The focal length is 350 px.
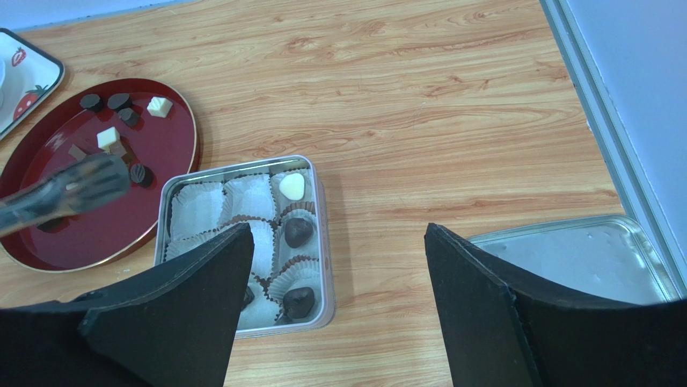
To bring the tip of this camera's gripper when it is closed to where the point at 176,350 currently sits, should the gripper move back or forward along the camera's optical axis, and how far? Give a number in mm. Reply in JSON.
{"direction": "back", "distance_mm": 68}

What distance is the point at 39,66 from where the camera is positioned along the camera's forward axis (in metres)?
0.61

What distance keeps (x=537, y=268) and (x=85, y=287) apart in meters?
0.53

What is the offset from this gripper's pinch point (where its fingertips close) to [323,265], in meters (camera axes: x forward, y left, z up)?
(0.203, 0.015, -0.057)

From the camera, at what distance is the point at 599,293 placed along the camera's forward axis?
338 mm

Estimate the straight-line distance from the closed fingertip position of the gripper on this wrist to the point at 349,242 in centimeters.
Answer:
25.3

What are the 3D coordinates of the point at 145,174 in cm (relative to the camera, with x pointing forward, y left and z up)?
(46.3, 26.0, 2.3)

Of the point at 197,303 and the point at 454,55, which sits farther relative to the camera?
the point at 454,55

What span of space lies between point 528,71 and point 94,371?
1.727 feet

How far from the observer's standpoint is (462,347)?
0.10 meters

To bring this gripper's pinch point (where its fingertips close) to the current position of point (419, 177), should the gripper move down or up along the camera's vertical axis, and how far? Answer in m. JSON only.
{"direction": "up", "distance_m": 0.035}

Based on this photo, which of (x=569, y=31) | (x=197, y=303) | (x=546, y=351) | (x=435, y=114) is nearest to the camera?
(x=546, y=351)

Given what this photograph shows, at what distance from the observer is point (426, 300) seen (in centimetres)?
36.1

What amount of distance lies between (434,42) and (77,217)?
1.838 ft

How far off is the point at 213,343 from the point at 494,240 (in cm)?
33.4

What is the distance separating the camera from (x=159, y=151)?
495 millimetres

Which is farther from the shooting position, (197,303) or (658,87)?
(658,87)

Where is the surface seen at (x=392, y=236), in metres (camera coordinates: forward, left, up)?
(0.394, -0.061, -0.050)

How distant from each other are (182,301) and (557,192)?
413 millimetres

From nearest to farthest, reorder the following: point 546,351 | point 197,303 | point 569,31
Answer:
1. point 546,351
2. point 197,303
3. point 569,31

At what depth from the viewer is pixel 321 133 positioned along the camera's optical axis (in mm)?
466

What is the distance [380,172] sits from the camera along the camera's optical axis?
0.43 metres

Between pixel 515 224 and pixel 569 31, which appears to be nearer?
pixel 515 224

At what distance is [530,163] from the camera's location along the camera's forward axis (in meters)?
0.40

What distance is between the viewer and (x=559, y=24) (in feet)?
1.66

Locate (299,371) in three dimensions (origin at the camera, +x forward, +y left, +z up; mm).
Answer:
(353, 40, -183)

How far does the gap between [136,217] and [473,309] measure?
472mm
